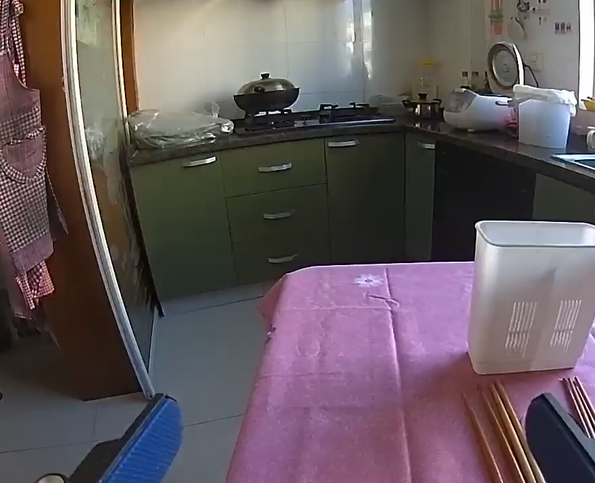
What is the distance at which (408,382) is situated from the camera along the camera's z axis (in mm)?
411

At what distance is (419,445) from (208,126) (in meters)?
1.752

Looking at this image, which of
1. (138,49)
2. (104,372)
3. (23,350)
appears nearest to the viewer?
(104,372)

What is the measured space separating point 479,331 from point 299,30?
2212 millimetres

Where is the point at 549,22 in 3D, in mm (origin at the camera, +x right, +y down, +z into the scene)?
(1093, -1047, 1451)

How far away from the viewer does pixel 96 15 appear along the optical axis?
1309mm

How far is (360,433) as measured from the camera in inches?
13.94

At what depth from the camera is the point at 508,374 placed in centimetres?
39.5

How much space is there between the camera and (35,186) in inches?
41.90

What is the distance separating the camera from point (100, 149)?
138.0 centimetres

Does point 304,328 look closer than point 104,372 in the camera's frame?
Yes

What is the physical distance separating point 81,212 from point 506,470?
1.255m

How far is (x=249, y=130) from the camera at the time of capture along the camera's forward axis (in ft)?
6.305

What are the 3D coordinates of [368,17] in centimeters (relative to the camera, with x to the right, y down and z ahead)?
(37.9, -135.5, 221.5)

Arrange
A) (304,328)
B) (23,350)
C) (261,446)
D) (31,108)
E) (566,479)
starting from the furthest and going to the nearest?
(23,350), (31,108), (304,328), (261,446), (566,479)

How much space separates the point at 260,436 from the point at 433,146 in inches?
61.63

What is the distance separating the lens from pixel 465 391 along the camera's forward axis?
1.258 feet

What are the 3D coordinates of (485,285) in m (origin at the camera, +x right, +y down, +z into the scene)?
(0.178, 0.040, 0.366)

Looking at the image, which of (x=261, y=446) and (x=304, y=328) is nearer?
(x=261, y=446)

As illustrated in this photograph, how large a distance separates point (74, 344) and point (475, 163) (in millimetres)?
1614

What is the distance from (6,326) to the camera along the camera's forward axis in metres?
1.750

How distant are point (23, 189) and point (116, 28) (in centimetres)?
103.3

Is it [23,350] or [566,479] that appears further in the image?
[23,350]
